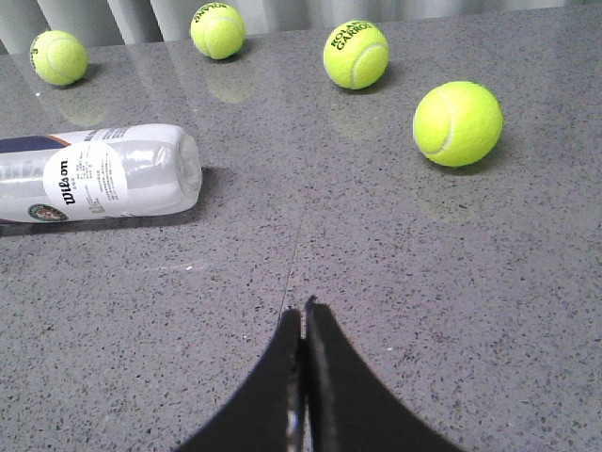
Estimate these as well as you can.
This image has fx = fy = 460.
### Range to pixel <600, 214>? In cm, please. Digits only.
32.9

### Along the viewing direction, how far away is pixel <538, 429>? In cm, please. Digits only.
23.7

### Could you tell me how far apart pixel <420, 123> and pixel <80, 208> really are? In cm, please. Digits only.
28.0

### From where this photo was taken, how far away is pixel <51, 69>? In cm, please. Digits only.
59.1

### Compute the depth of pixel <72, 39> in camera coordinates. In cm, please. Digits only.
60.0

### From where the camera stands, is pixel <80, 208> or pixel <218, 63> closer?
pixel <80, 208>

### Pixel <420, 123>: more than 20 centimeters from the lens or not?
yep

